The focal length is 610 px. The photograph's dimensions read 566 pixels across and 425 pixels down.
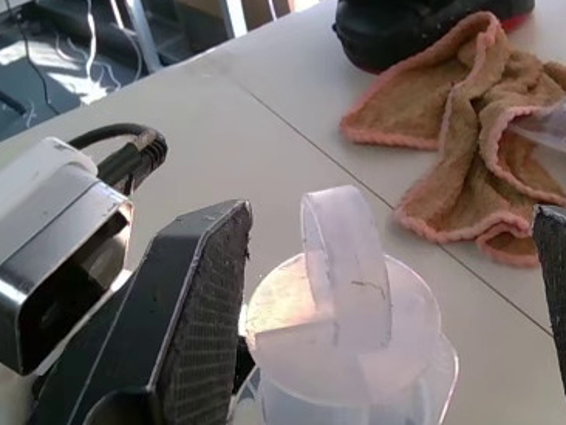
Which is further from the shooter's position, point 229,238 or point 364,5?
point 364,5

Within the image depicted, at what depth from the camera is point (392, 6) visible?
591mm

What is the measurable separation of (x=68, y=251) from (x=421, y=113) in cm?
41.4

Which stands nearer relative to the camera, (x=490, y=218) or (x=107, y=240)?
(x=107, y=240)

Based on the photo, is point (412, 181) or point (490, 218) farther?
point (412, 181)

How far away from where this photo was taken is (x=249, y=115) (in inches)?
23.78

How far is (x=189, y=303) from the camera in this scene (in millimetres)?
70

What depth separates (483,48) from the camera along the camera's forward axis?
1.782ft

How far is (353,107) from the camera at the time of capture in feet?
1.86

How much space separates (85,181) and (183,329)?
106 mm

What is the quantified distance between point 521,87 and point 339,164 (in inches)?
6.55

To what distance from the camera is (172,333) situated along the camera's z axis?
6.5 centimetres

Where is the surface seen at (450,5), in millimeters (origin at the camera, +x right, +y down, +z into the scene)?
(163, -202, 579)

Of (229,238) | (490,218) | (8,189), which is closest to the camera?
(229,238)

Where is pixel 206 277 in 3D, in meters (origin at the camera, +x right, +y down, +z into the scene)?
(-0.009, 0.008, 0.078)

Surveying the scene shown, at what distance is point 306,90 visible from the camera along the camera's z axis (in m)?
0.62

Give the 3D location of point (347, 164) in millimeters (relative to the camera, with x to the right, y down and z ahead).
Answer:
(55, -41, 519)

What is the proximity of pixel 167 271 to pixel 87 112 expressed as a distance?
25.06 inches

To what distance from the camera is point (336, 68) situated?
2.098 feet

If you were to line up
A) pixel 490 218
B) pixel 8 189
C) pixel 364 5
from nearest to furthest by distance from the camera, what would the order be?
pixel 8 189 → pixel 490 218 → pixel 364 5

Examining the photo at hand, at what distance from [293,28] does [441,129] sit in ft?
0.95

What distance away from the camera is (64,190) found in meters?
0.16

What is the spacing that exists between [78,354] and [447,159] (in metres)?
0.43
